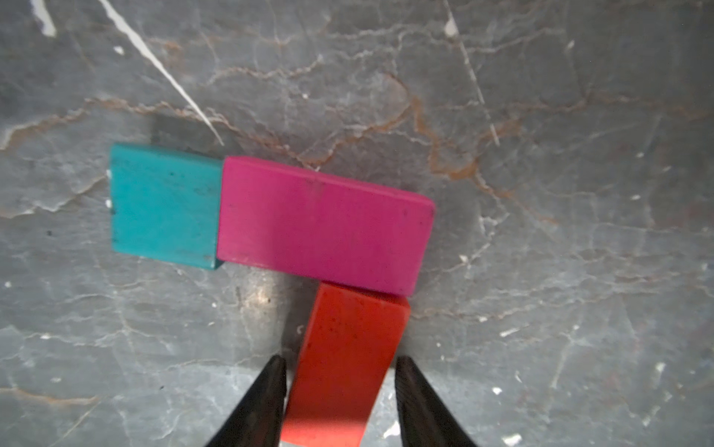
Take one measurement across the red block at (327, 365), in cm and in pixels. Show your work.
Real size ≈ 2.9 cm
Endpoints: (298, 357), (382, 382)
Size in pixels = √((382 - 298)² + (382 - 357)²) = 88 px
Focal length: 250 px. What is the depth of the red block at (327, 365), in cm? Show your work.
Depth = focal length · real size / size in pixels = 250 · 2.9 / 88 = 8.2 cm
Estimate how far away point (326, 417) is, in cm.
8.6
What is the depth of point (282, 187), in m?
0.070
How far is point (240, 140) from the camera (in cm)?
8.1
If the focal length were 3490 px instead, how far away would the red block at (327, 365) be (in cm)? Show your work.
Depth = focal length · real size / size in pixels = 3490 · 2.9 / 88 = 115.0 cm
